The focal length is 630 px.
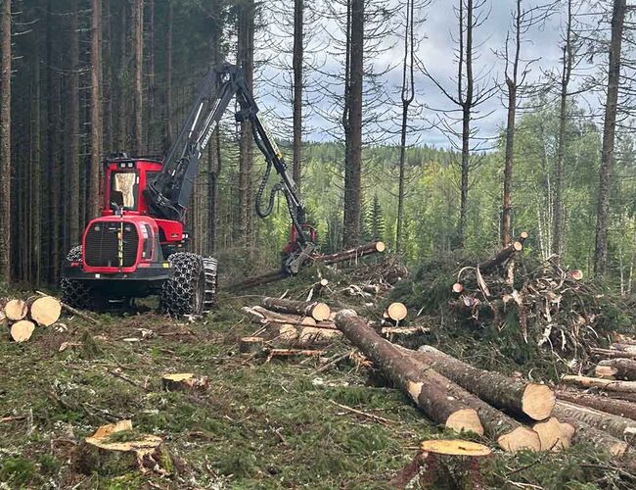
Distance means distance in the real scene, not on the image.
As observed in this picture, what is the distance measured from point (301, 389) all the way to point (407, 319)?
2.79 meters

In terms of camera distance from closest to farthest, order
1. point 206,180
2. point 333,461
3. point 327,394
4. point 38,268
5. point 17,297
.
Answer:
point 333,461
point 327,394
point 17,297
point 38,268
point 206,180

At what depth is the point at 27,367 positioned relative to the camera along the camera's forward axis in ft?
24.1

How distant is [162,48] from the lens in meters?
27.5

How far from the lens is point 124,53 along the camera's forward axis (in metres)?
23.4

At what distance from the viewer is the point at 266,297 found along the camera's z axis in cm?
1365

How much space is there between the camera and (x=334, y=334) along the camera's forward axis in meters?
9.30

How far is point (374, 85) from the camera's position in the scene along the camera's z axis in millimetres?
21266

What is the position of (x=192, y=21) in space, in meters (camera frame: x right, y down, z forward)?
(-5.26, -9.36, 26.52)

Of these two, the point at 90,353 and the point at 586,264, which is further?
the point at 586,264

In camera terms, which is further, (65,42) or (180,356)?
(65,42)

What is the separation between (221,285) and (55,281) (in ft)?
24.7

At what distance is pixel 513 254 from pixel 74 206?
14.7 metres

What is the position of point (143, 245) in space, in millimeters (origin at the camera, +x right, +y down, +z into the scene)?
(-3135, 9, 11367)

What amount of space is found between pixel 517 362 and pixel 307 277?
6.83 metres

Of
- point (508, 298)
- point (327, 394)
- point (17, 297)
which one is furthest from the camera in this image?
point (17, 297)

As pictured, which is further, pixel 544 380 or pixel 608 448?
pixel 544 380

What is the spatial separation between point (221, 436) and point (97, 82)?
14231mm

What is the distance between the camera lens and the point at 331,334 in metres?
9.28

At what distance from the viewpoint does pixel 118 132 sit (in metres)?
21.5

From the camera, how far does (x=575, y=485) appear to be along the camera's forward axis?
4.33 m

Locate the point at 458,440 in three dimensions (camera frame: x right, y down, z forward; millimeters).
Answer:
(1011, 1405, 4559)

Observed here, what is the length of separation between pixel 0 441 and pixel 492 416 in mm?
4049
